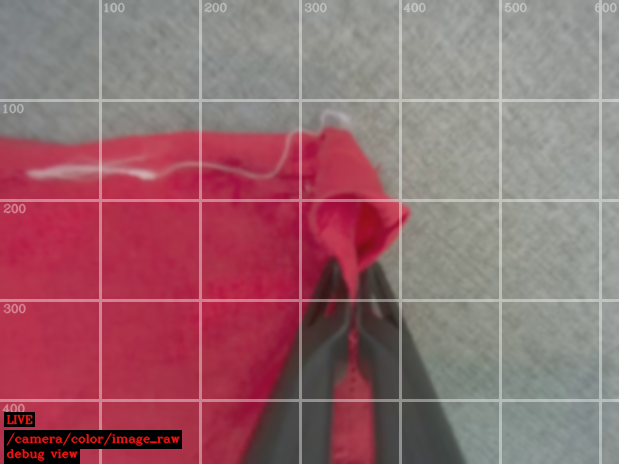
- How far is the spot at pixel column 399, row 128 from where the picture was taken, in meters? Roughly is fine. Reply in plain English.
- Maybe 0.09 metres.
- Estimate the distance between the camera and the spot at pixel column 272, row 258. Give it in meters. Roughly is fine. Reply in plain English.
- 0.09 metres, roughly.
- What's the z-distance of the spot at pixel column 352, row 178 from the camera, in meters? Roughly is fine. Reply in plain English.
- The camera is 0.08 metres from the spot at pixel column 352, row 178.
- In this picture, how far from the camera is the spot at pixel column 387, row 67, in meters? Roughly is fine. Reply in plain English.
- Its depth is about 0.09 metres.
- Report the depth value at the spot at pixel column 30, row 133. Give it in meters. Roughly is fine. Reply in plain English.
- Roughly 0.09 metres.
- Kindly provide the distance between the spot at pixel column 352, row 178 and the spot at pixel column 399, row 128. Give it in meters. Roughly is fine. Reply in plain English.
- About 0.02 metres.
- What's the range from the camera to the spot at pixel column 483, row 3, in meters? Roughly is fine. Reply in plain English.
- I'd say 0.09 metres.
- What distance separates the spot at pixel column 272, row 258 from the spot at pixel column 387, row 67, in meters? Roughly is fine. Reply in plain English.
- That's roughly 0.05 metres.
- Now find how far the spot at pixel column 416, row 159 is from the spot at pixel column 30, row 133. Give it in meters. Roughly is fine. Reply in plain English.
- About 0.09 metres.
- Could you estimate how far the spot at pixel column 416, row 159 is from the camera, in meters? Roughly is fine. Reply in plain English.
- It's about 0.09 metres away.
